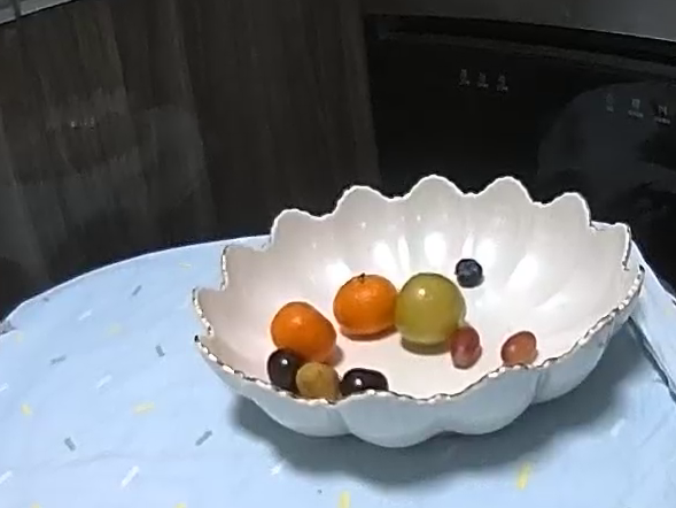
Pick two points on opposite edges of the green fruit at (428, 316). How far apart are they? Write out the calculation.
True span ~ 4.6 cm
Edge pixels: (423, 345), (437, 274)
Apparent span = sqrt((437 - 423)**2 + (345 - 274)**2) = 72 px
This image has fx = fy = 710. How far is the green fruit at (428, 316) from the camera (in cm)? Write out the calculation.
Distance from the camera = focal length * true span / apparent span = 710 * 4.6 / 72 = 45.4 cm
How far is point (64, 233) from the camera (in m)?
0.69
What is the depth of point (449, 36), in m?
0.70
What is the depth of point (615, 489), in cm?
35.0
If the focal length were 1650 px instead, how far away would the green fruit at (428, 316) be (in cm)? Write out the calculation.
Distance from the camera = focal length * true span / apparent span = 1650 * 4.6 / 72 = 105.4 cm
